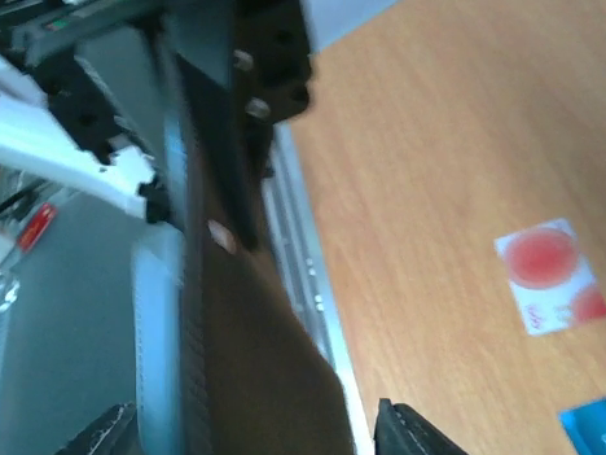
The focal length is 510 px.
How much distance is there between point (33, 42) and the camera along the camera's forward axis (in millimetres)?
164

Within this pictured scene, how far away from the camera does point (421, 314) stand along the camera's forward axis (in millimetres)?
433

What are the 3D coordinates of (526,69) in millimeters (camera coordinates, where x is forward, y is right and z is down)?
(503, 209, -148)

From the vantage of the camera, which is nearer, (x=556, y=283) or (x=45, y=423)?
(x=556, y=283)

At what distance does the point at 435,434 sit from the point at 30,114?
0.45 m

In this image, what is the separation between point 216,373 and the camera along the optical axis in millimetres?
96

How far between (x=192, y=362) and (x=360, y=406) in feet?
1.17

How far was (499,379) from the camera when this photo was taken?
381mm

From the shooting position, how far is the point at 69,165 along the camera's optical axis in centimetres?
42.0

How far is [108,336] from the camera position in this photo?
1.975ft

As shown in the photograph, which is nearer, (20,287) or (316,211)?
(316,211)

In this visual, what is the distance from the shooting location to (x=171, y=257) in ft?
0.33

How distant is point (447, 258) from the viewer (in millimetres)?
447

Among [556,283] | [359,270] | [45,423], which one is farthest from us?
[45,423]

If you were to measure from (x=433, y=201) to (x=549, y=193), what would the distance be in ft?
0.31

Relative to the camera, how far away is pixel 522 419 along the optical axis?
36.1cm

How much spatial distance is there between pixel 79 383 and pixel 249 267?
55.0 cm

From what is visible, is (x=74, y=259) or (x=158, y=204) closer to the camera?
(x=158, y=204)

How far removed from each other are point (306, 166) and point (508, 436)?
0.34 m

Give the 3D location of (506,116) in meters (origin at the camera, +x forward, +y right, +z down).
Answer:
(0.487, 0.186, -0.101)

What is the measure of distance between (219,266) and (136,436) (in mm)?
41

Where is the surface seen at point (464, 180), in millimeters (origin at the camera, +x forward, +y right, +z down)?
(476, 145, -42)

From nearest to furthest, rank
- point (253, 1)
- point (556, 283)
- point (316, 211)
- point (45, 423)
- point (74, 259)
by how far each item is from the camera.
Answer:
point (253, 1), point (556, 283), point (316, 211), point (45, 423), point (74, 259)
